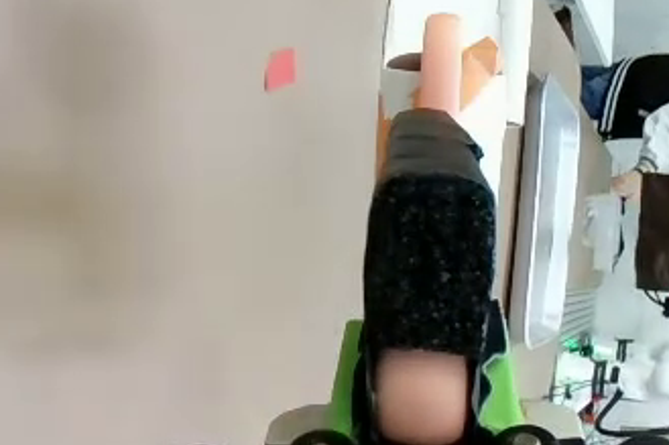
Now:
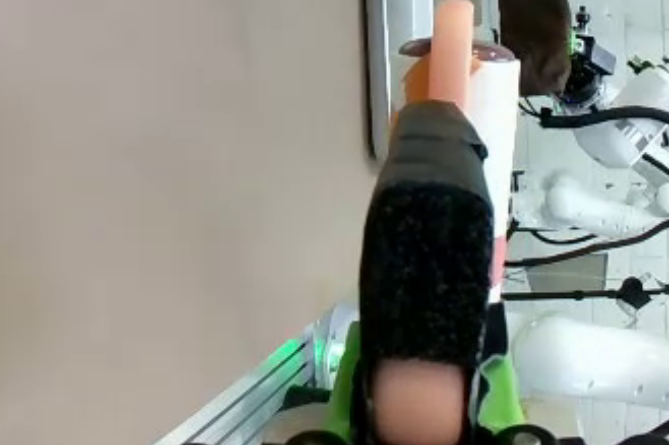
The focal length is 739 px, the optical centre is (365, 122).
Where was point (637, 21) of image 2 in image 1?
out of view
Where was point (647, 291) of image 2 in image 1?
out of view
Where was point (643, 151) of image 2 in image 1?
out of view
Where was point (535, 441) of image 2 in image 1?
on the gripper
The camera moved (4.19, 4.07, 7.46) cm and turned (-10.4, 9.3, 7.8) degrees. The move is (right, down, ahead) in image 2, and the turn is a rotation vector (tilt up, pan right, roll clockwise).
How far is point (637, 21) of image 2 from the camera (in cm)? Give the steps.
Same point in image 1: out of view, so can't triangulate
Depth by eye ~ 388.1 cm
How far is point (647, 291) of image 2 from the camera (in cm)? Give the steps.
Same point in image 1: out of view, so can't triangulate
Depth by eye ~ 258.0 cm
